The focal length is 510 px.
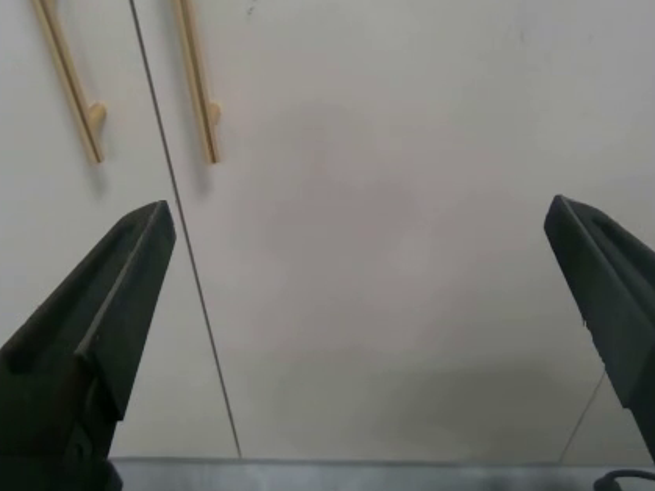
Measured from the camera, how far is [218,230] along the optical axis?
40.5 centimetres

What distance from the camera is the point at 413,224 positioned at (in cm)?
39.5

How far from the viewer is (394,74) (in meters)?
0.32

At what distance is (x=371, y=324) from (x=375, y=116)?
0.21m

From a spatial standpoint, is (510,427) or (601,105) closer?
(601,105)

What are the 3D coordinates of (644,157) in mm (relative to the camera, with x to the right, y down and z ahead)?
(221, -62, 351)

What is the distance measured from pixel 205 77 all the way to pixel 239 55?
0.03 m

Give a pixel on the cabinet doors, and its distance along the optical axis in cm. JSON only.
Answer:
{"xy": [419, 183], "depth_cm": 37.0}

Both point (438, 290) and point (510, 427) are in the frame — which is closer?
point (438, 290)

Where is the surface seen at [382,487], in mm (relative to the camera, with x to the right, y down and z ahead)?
(78, 345, 727)

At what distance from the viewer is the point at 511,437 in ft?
1.95

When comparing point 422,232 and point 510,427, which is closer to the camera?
point 422,232

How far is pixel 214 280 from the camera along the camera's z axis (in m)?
0.44

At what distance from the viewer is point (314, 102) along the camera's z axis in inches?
13.03

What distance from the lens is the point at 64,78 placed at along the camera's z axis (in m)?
0.30

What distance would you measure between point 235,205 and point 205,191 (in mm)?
25

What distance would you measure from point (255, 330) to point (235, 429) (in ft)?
0.62

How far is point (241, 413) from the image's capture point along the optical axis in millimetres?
580
